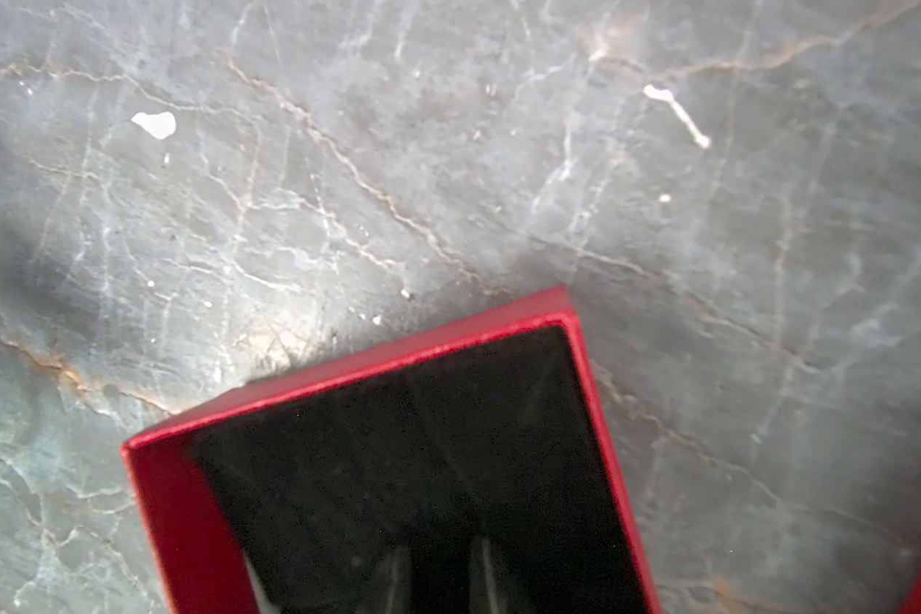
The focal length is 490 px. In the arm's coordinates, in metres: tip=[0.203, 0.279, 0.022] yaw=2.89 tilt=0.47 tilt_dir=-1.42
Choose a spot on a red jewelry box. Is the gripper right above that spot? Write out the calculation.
Red jewelry box: pixel (199, 553)
Spot straight below the gripper: (452, 541)
Error right in the picture ≈ -0.054 m
Error up in the picture ≈ -0.004 m
Picture right, in the arm's axes = (cos(yaw), sin(yaw)) = (cos(2.89), sin(2.89)) = (-0.969, 0.249)
Picture up, in the arm's axes = (-sin(yaw), cos(yaw)) = (-0.249, -0.969)
Move = error right * picture right + error up * picture up = -0.054 * (-0.969, 0.249) + (-0.004) * (-0.249, -0.969) = (0.053, -0.010) m
Target = tip + move = (0.203, 0.279) + (0.053, -0.010) = (0.256, 0.269) m
Length of the move = sqrt(0.053^2 + (-0.010)^2) = 0.054 m
Lined up (within 0.02 m)? 0.054 >= 0.02, so no
